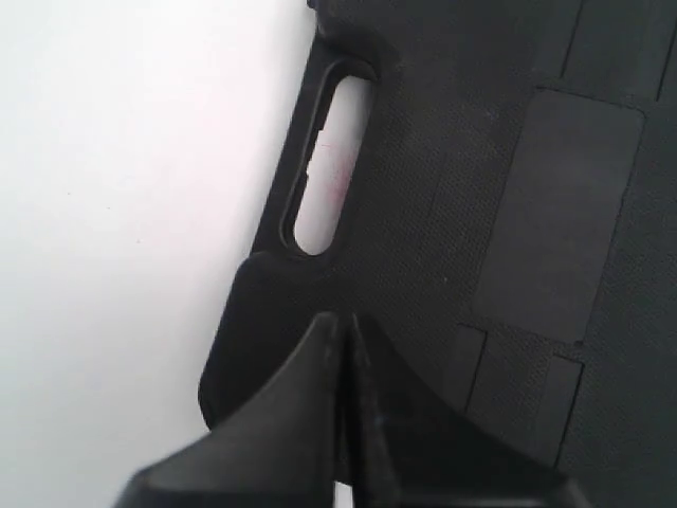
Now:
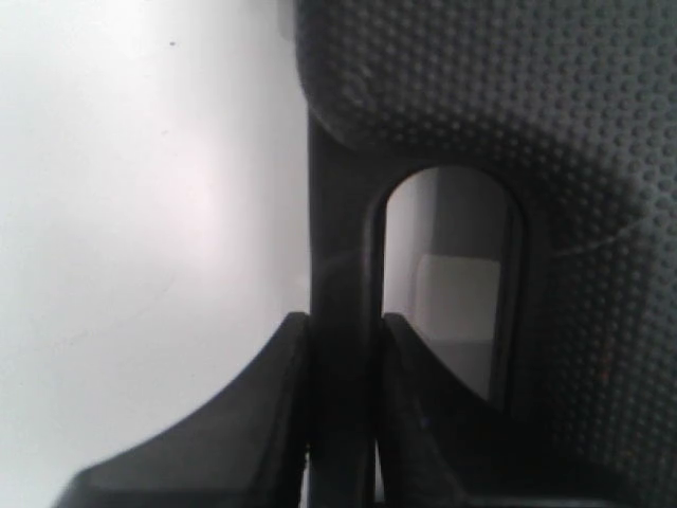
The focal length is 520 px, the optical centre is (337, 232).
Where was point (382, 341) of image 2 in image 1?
on the gripper
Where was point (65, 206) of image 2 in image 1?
out of view
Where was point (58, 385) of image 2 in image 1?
out of view
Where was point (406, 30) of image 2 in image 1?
out of view
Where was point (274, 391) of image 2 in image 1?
on the gripper
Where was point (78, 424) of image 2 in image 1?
out of view
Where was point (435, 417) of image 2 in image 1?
on the gripper
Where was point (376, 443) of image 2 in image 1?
on the gripper
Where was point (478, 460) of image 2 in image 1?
on the gripper
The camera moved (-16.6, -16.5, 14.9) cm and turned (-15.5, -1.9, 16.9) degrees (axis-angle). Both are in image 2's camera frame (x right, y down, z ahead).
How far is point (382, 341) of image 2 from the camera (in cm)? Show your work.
Match in image 1: it moves with the camera, so can't triangulate
Depth ≈ 10.2 cm
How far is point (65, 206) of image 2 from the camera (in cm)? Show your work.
Match in image 1: out of view, so can't triangulate
Depth ≈ 13.3 cm
